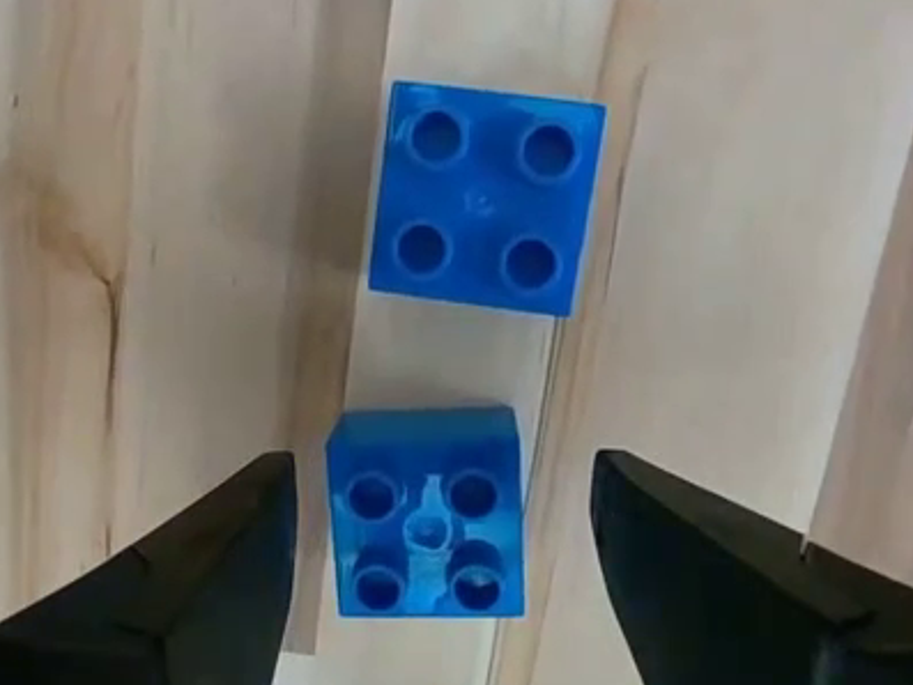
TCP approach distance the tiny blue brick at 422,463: 0.4 in
